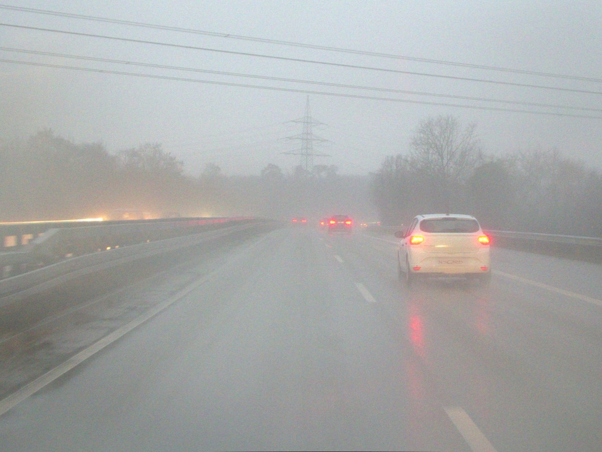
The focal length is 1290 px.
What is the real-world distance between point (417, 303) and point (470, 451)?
55.5 ft

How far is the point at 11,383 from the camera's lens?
38.0 feet

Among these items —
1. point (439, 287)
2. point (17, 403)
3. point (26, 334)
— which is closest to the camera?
point (17, 403)

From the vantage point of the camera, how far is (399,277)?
2518cm

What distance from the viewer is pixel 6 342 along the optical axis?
13.8 m

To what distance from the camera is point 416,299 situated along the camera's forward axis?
25195 millimetres

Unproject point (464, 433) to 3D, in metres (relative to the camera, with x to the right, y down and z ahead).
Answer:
(1.16, 1.46, 9.13)

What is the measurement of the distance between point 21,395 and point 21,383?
116cm

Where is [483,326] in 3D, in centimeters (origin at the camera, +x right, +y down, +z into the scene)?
(355, 194, 2498)

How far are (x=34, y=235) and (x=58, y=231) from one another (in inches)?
110

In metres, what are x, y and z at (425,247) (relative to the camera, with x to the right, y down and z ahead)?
(2.44, 0.42, 25.21)

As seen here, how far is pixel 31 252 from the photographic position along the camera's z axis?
2138cm

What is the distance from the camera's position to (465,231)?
25053mm

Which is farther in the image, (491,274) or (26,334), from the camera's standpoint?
(491,274)

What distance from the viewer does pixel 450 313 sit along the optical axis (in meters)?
25.0

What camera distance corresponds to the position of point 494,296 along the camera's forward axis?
982 inches

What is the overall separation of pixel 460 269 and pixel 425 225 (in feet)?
3.68

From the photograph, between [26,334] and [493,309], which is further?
[493,309]

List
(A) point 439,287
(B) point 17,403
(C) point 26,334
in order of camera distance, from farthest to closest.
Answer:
1. (A) point 439,287
2. (C) point 26,334
3. (B) point 17,403

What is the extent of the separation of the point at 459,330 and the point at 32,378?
14613 mm

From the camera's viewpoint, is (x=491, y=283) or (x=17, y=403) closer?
(x=17, y=403)

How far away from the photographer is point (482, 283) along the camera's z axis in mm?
25025

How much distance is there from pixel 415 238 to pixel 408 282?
88 cm
